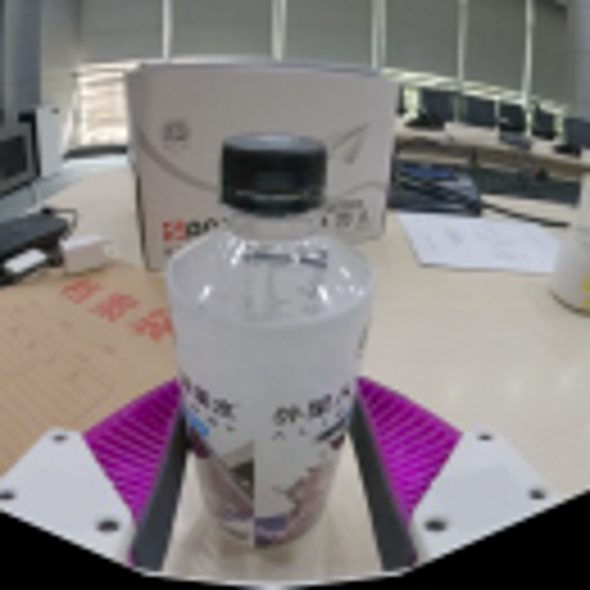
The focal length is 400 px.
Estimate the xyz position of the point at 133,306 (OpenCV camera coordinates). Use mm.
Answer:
(-154, 15, 361)

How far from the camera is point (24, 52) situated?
9.506ft

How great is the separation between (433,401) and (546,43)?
23.739 feet

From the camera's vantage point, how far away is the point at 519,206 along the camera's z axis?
751 millimetres

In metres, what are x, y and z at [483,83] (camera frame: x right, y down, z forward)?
(2.956, -3.074, 4.924)

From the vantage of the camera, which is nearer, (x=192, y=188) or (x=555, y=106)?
(x=192, y=188)

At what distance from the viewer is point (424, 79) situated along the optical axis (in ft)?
15.788

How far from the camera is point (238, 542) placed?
0.572ft

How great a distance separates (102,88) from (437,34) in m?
4.757

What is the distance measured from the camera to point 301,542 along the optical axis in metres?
0.183

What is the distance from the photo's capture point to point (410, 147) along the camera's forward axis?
1.716m

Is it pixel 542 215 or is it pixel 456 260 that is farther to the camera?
pixel 542 215

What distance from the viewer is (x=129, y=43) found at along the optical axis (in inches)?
155.63

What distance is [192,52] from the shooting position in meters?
4.198

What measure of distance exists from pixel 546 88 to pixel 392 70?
9.819 ft

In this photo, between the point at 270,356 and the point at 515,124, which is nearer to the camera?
the point at 270,356

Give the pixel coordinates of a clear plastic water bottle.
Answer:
(274, 360)

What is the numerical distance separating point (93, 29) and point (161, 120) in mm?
5233

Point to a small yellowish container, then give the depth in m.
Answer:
[587, 270], 0.362 m
